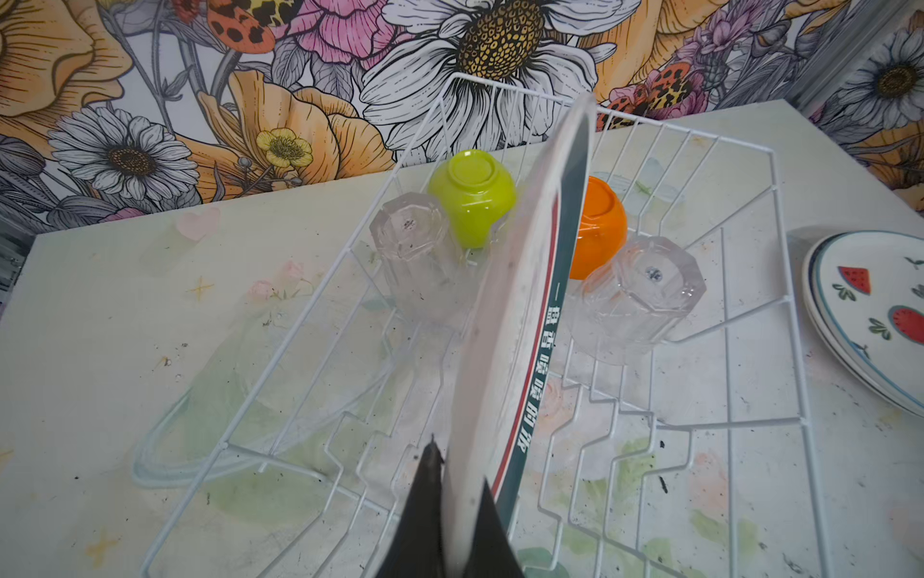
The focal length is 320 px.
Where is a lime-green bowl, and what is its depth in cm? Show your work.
Location: (472, 195)
Edge pixels: (453, 157), (493, 223)
Apparent size = √((493 - 453)² + (223 - 157)²) = 77 px
Actual size ≈ 7.9 cm
Distance from the camera = focal length · actual size / apparent size = 320 · 7.9 / 77 = 32.8 cm
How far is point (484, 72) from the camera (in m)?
0.40
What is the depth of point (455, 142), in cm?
47.4
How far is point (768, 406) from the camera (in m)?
0.31
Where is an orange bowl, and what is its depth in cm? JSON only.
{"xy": [597, 230], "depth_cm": 31.1}
